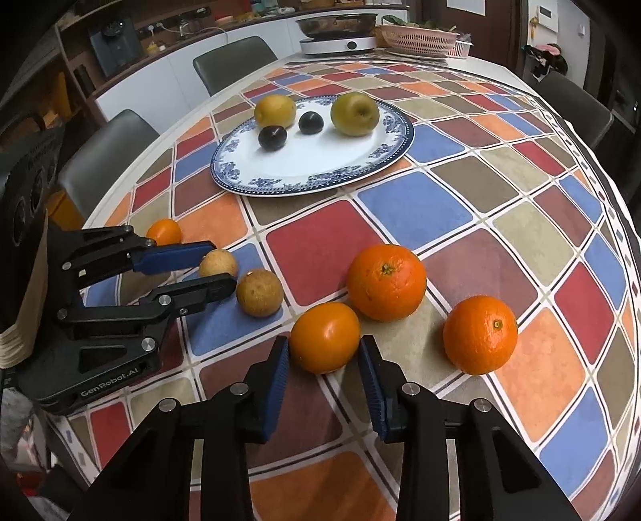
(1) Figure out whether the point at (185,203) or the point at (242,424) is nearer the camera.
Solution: The point at (242,424)
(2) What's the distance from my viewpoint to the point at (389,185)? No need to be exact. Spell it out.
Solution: Seven inches
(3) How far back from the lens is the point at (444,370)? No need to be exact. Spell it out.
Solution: Four inches
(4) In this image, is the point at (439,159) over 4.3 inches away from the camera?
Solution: Yes
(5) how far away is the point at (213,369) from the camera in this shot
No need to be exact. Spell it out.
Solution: Five inches
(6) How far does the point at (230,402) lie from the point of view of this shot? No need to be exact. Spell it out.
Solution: Three inches
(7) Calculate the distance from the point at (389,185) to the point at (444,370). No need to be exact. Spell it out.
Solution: Six inches
